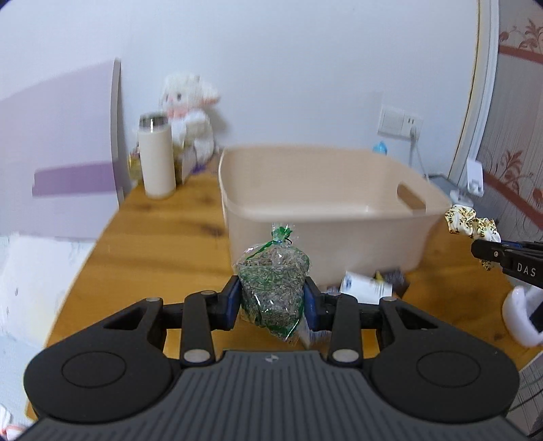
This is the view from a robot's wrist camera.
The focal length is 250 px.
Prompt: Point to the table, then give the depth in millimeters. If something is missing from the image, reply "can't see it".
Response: 163,217, 403 mm

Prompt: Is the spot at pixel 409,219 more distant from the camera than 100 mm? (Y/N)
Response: Y

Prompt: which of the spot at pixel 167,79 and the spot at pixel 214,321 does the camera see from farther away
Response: spot at pixel 167,79

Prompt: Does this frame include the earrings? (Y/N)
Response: N

